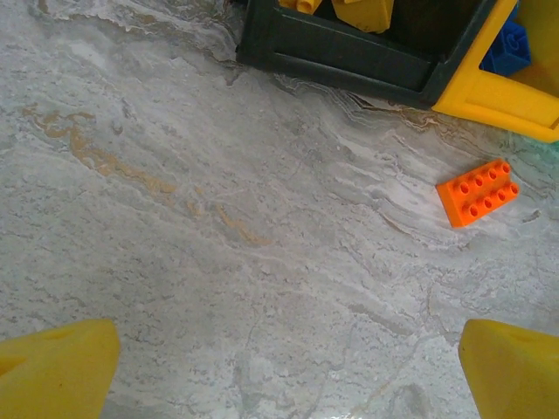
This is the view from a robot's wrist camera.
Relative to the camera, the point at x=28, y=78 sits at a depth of 5.9 inches.
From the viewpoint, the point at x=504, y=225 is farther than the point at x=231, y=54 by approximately 2.4 inches.
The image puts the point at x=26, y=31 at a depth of 6.0 inches.
